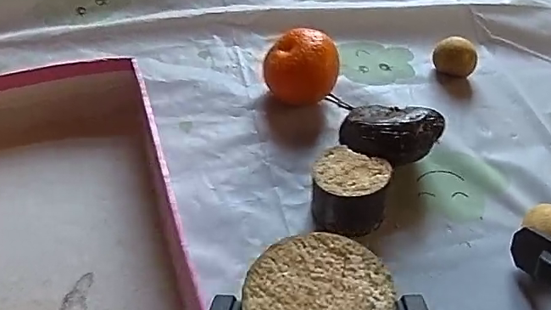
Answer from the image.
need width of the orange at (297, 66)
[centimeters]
I'd put it at 3.9 cm.
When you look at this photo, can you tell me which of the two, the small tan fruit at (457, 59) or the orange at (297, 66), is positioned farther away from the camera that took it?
The more distant is the small tan fruit.
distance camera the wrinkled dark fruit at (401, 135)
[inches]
Roughly 8.9 in from the viewpoint.
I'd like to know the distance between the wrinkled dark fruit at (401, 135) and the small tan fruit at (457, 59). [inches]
Best guess: 4.0 in.
